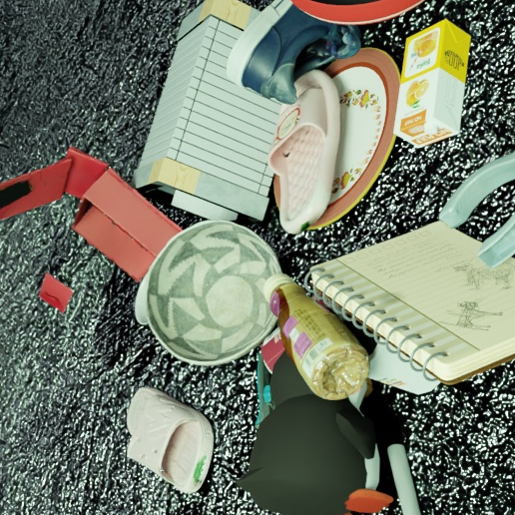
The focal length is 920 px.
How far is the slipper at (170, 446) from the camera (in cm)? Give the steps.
Edge pixels: (126, 417), (211, 462)
Physical size across the line of sight ≈ 12.7 cm
Size in pixels = √((211 − 126)² + (462 − 417)²) = 96 px
Distance from the camera = focal length × physical size ÷ size in pixels = 920 × 12.7 ÷ 96 = 121.7 cm
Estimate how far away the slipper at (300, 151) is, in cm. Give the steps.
Edge pixels: (317, 69), (291, 234)
Physical size across the line of sight ≈ 19.8 cm
Size in pixels = √((317 − 291)² + (234 − 69)²) = 167 px
Distance from the camera = focal length × physical size ÷ size in pixels = 920 × 19.8 ÷ 167 = 109.1 cm
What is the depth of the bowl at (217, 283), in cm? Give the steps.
Edge pixels: (135, 316), (274, 316)
Physical size across the line of sight ≈ 17.2 cm
Size in pixels = 274 − 135 = 139 px
Distance from the camera = focal length × physical size ÷ size in pixels = 920 × 17.2 ÷ 139 = 113.8 cm
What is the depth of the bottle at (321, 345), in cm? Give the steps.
Edge pixels: (263, 292), (368, 381)
Physical size across the line of sight ≈ 12.9 cm
Size in pixels = √((368 − 263)² + (381 − 292)²) = 138 px
Distance from the camera = focal length × physical size ÷ size in pixels = 920 × 12.9 ÷ 138 = 86.0 cm
